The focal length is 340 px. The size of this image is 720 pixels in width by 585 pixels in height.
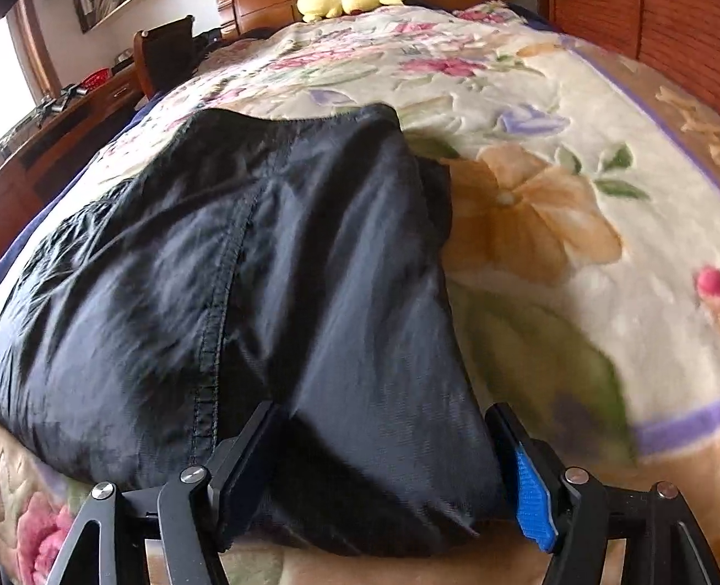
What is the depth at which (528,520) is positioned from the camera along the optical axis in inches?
2.43

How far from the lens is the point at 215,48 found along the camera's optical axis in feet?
4.405

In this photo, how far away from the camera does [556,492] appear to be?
5.8 cm

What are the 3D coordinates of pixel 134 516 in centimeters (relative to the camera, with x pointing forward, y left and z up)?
(5.4, 5.6, -5.2)

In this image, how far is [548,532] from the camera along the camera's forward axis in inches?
2.00

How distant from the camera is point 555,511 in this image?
53mm

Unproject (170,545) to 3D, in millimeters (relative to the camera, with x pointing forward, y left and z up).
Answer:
(43, 37, -47)

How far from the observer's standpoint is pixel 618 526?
0.046m

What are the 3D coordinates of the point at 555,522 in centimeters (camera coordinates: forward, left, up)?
(5.1, -4.1, -4.8)

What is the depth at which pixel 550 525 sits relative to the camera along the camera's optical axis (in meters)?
0.051

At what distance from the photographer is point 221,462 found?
0.077 m

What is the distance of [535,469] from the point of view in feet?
0.219
